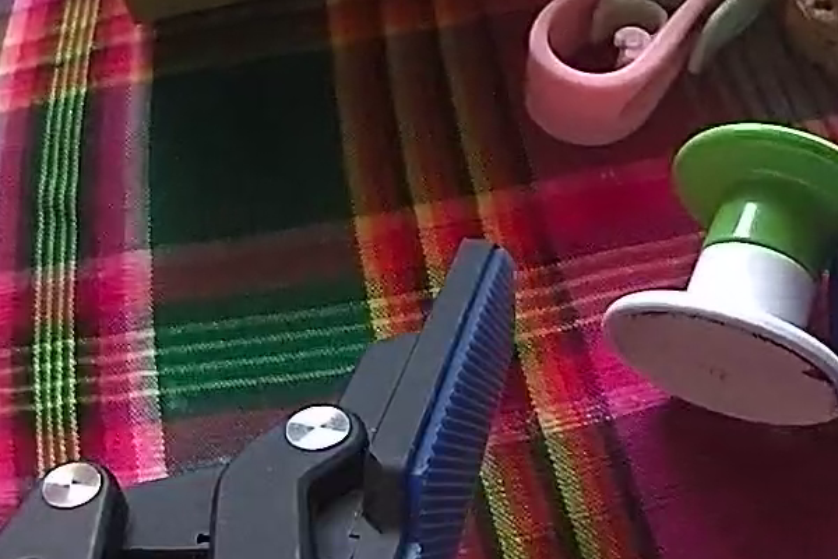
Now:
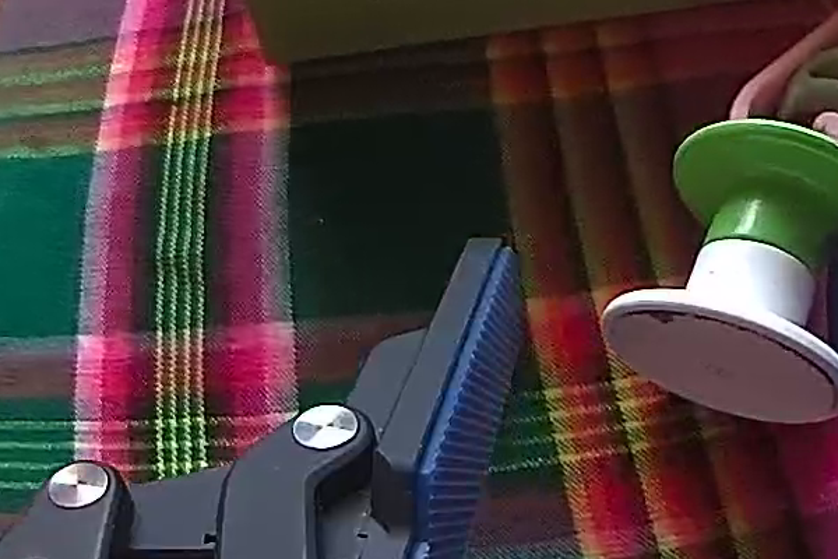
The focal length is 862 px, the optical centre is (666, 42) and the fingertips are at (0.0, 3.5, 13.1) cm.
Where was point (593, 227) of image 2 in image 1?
[418, 151]
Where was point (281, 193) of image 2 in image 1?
[143, 135]
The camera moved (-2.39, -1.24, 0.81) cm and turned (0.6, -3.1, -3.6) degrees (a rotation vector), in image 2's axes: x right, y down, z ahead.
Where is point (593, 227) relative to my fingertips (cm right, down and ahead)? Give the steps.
Same point in image 1: (418, 151)
Lens distortion: small
Without the rotation = (418, 151) rotated by (-0.6, 3.1, 3.6) degrees = (461, 144)
Parallax in x = 461 - 593 = -132 px
Pixels from centre = 461 - 666 = -205 px
Depth = (focal length × move right - pixels from centre × move ahead) / parallax = (862 × (-2.39) - (-205) × 0.81) / (-132) = (-2060.18 - (-166.05)) / (-132) = -1894.13 / (-132) = 14.3 cm
Right of the camera = (x - centre x) × depth / focal length = (593 - 666) × 14.3 / 862 = -1.2 cm
Down from the camera = (y - centre y) × depth / focal length = (227 - 42) × 14.3 / 862 = 3.1 cm
From the fingertips = (right, down, depth) - fingertips = (-1.2, 3.1, 14.3) - (0.0, 3.5, 13.1) = (-1.2, -0.4, 1.2) cm
If I closed now, would that point be between the fingertips? maybe
